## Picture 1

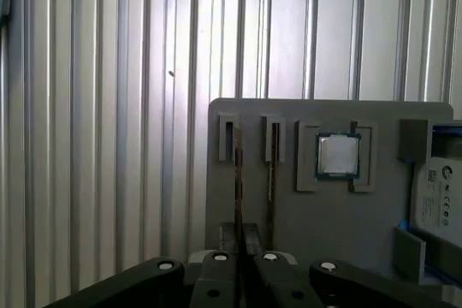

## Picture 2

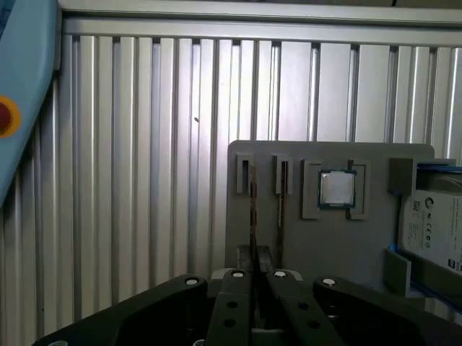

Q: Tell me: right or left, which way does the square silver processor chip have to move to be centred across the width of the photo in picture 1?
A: left
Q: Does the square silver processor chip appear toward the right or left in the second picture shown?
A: right
